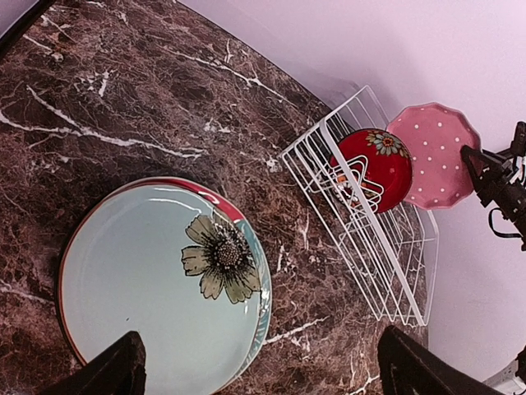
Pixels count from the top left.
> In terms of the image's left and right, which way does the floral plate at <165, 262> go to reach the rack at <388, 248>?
Right
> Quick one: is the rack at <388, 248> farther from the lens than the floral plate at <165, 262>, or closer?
Farther
